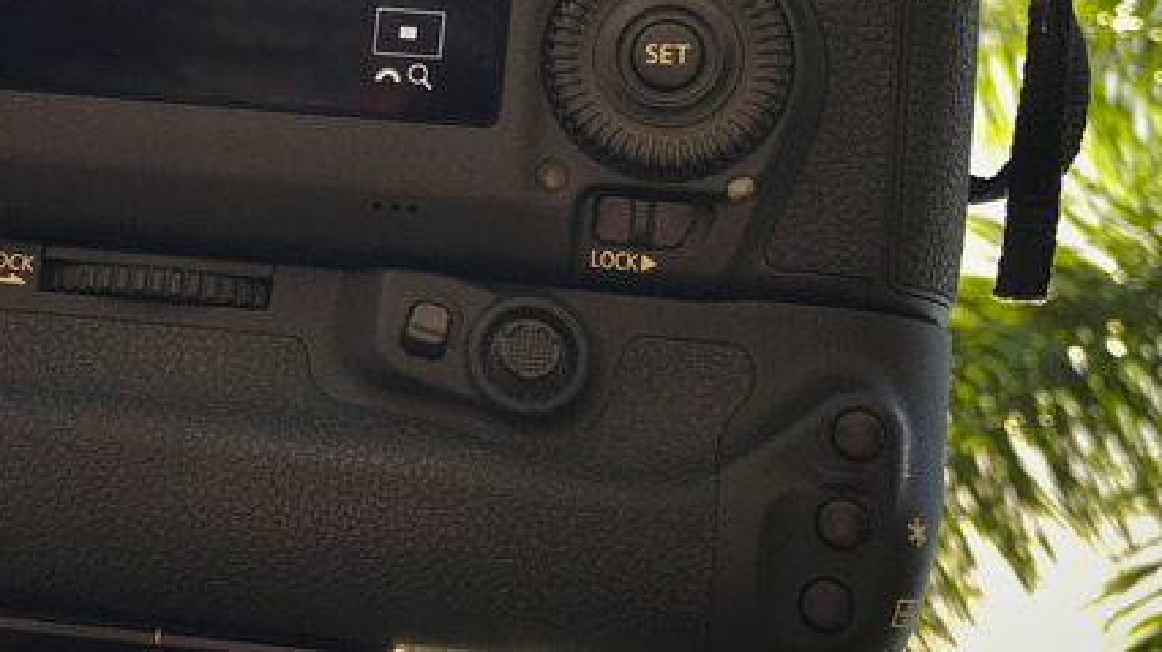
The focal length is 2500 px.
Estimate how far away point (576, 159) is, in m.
0.326
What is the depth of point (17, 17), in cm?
34.1
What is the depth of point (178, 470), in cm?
32.3
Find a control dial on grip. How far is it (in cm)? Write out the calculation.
Position in the image: (669, 61)
Edges: (546, 69), (792, 53)
Span in pixels = √((792 − 546)² + (69 − 53)²) = 247 px
Physical span ≈ 3.2 cm
Distance from the camera = focal length × physical span / span in pixels = 2500 × 3.2 / 247 = 32.4 cm
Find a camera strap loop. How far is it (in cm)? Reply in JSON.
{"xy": [1043, 36], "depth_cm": 34.2}
